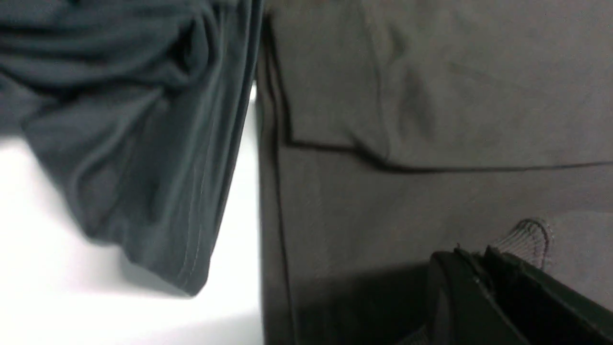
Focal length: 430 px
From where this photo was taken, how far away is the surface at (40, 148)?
0.185 metres.
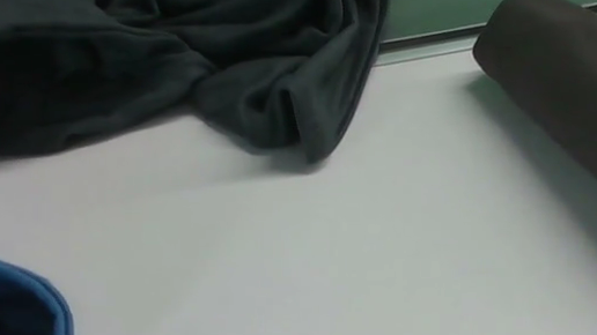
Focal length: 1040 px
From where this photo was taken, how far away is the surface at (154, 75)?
0.512 metres.
